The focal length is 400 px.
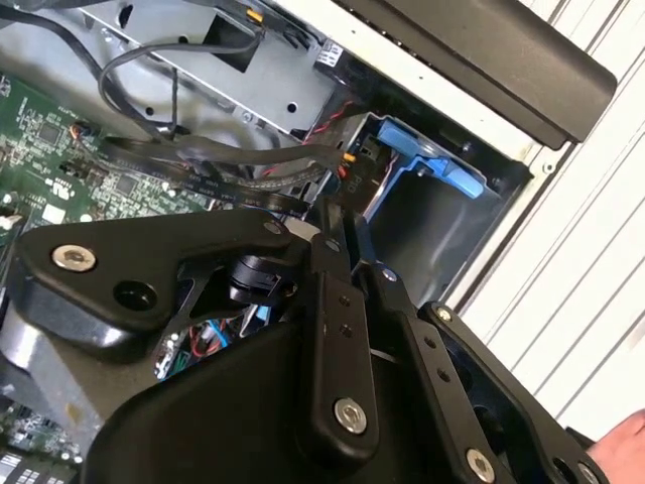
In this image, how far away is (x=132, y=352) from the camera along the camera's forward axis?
6.8cm

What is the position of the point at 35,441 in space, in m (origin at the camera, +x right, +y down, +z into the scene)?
(-0.243, 0.171, 0.336)

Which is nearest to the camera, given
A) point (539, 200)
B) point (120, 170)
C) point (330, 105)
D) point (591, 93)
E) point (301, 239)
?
point (301, 239)

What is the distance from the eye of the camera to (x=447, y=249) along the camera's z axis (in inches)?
7.74

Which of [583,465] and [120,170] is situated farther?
[120,170]

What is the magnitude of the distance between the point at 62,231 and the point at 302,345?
0.168 feet

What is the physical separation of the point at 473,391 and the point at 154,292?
82 millimetres

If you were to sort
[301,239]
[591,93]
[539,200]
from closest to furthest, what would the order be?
[301,239]
[591,93]
[539,200]

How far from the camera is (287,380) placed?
0.076m

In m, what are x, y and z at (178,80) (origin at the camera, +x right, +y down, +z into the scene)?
(-0.102, -0.114, 0.283)

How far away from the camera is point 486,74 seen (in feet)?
0.466

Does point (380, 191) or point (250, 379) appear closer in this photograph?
point (250, 379)

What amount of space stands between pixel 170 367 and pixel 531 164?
0.271 meters

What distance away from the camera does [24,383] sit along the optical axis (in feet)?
0.234

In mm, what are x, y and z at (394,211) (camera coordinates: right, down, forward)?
(51, -20, 280)

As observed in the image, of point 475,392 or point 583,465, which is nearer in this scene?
point 583,465

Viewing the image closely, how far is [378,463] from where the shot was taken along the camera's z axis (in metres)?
0.068

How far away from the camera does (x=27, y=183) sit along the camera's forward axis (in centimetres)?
28.3

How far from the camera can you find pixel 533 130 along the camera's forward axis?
150 mm

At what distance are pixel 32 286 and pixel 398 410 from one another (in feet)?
0.230

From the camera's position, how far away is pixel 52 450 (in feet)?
1.113

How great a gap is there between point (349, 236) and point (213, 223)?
2.37 inches

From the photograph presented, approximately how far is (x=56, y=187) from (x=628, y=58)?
1.435 feet
